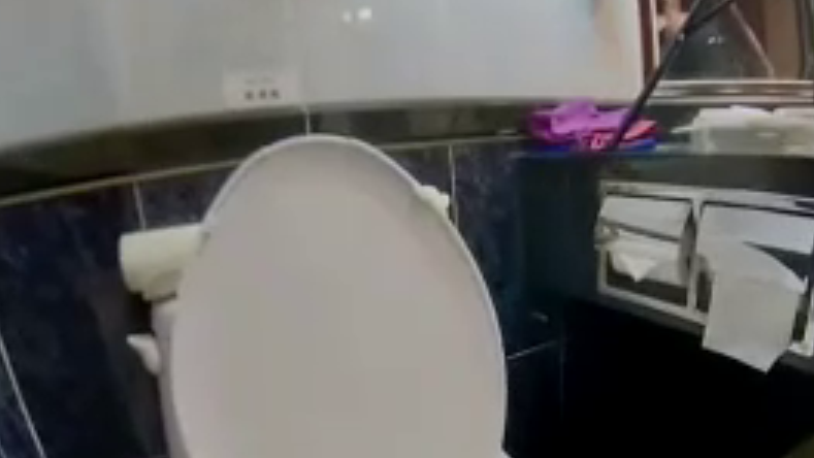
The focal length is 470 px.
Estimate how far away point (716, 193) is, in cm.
47.0
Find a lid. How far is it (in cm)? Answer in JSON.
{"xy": [335, 372], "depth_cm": 47.2}
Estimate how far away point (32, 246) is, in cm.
50.7
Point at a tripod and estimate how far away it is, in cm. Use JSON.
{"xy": [713, 4], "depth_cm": 56.6}
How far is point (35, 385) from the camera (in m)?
0.539
